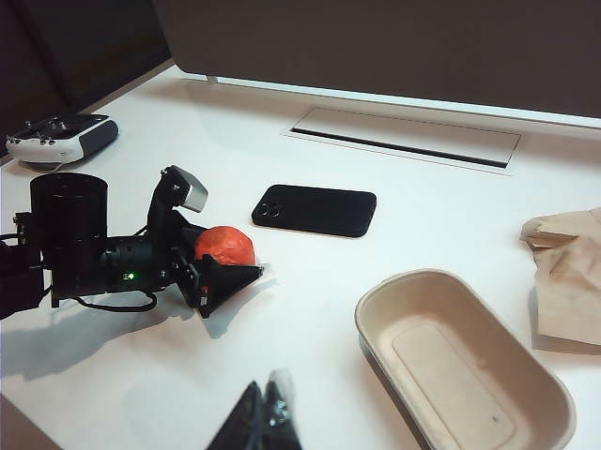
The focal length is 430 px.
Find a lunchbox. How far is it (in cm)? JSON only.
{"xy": [412, 278], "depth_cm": 42.4}
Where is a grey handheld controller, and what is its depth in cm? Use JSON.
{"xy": [60, 136], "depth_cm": 78.6}
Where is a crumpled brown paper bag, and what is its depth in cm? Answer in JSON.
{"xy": [569, 273], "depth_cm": 43.0}
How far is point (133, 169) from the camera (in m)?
0.766
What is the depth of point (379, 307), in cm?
42.3
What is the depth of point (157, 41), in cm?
309.1
